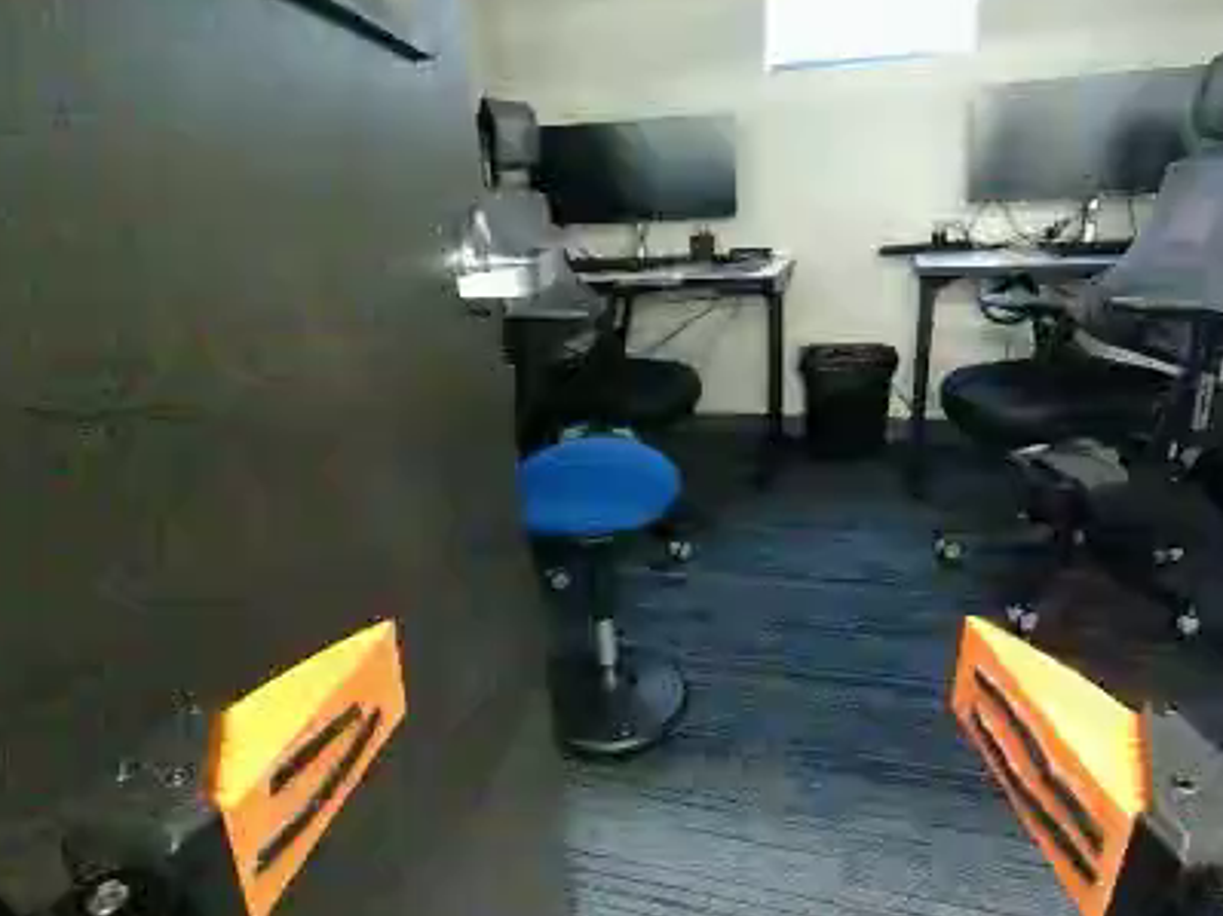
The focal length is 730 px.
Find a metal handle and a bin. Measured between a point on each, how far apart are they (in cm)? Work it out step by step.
Metal handle: at (491, 277), depth ≈ 59.8 cm
Bin: at (847, 396), depth ≈ 278.6 cm
Gap across the image ≈ 84.9 cm
Depth gap = 278.6 - 59.8 = 218.8 cm
Straight-line distance = sqrt(gap across the image^2 + depth gap^2) = sqrt(84.9^2 + 218.8^2) = 234.7 cm
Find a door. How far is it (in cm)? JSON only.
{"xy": [56, 323], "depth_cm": 21.2}
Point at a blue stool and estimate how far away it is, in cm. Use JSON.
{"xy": [599, 488], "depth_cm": 129.5}
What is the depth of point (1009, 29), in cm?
244.3
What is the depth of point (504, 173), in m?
2.04
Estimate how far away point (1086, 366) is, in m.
1.84
